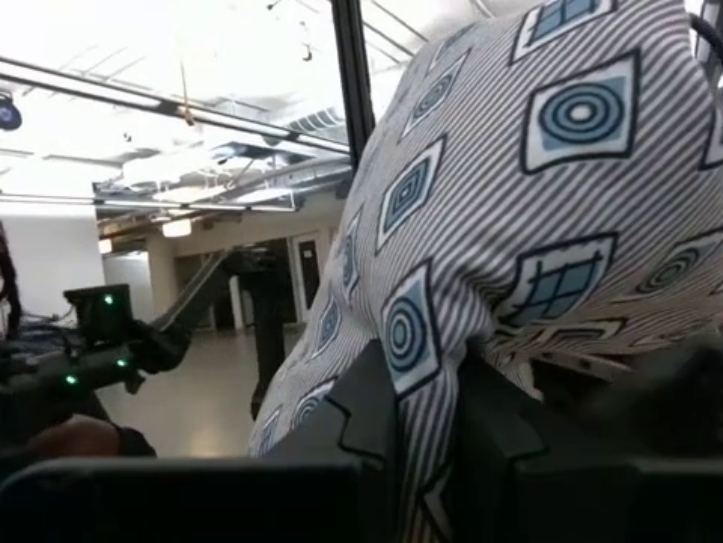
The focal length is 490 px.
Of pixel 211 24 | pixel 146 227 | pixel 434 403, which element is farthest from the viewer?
pixel 146 227

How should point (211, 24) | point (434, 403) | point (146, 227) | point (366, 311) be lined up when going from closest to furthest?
point (434, 403)
point (366, 311)
point (211, 24)
point (146, 227)

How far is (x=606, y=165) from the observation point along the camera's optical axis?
0.268 ft

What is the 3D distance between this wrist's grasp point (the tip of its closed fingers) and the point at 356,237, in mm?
29

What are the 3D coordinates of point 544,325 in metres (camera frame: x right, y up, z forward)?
(0.035, -0.010, 0.092)

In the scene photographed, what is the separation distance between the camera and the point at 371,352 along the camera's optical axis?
0.309 ft

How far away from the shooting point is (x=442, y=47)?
11.2 cm

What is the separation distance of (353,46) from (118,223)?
4.554 meters

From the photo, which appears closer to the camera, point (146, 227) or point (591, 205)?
point (591, 205)

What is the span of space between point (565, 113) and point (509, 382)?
0.047 m

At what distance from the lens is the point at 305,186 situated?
513.0 cm

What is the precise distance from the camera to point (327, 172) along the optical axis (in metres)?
5.069

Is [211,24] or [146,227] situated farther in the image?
[146,227]

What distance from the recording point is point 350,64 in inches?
27.11

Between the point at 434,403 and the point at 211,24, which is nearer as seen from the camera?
the point at 434,403

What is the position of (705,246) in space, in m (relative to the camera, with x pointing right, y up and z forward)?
(0.064, 0.005, 0.088)

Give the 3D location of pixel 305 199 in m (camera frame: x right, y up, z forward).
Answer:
(-0.598, 0.756, 5.112)

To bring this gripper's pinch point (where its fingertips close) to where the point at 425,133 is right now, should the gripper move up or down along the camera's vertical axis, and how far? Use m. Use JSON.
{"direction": "up", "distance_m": 0.047}

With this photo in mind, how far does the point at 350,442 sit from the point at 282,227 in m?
5.070

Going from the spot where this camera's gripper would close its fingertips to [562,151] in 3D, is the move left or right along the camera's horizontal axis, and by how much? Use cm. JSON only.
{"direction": "right", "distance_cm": 2.4}

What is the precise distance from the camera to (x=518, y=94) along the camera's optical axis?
0.089 meters

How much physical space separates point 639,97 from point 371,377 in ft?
0.216

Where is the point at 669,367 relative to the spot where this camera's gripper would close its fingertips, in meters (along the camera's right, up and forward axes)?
(0.127, -0.024, 0.104)

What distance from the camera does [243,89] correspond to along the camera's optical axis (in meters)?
3.947

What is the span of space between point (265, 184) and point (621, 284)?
5134mm

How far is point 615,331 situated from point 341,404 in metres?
0.066

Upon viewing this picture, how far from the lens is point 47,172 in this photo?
423.0 centimetres
